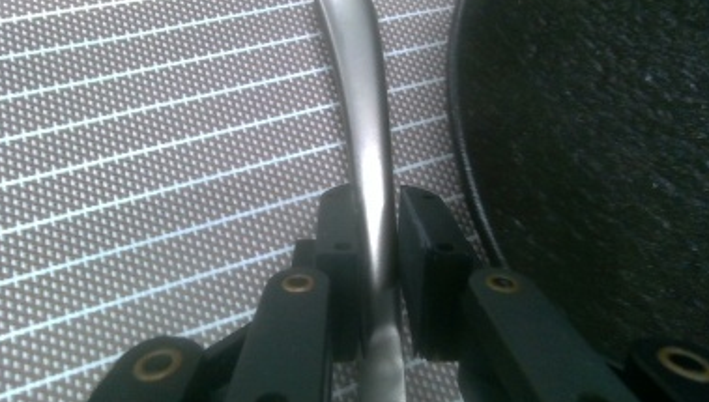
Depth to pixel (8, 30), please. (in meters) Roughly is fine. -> Close to 0.11 meters.
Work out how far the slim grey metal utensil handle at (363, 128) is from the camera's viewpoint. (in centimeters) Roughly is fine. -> Close to 10 centimeters.
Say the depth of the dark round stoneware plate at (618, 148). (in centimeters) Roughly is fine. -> That's 12 centimeters.
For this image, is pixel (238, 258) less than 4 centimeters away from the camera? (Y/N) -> N
